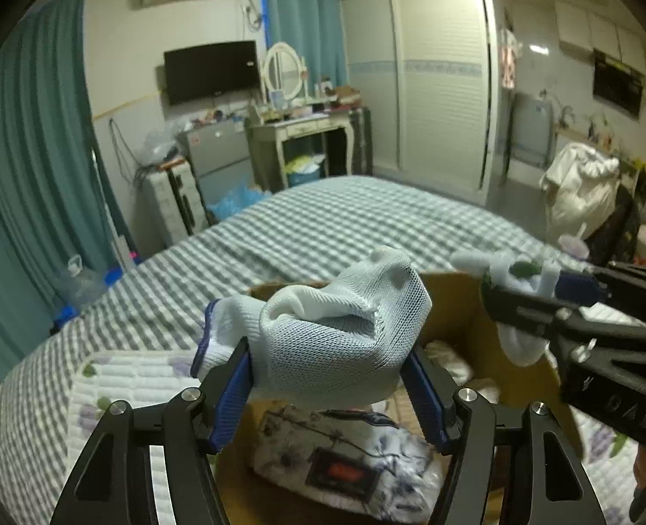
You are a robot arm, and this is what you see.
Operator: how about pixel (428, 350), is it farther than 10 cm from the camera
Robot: Yes.
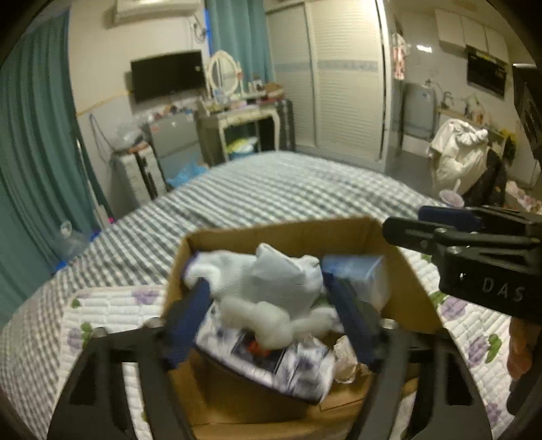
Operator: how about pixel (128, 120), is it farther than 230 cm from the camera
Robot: No.
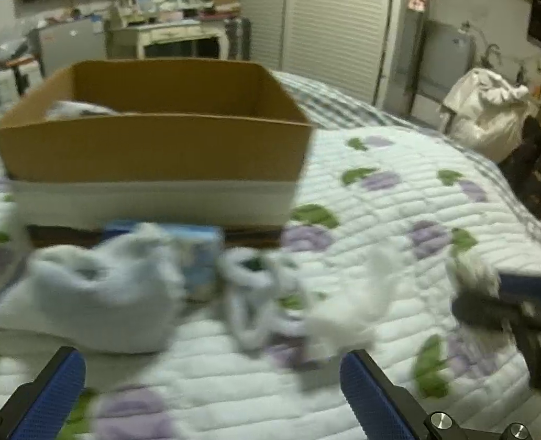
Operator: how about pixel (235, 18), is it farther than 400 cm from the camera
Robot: No.
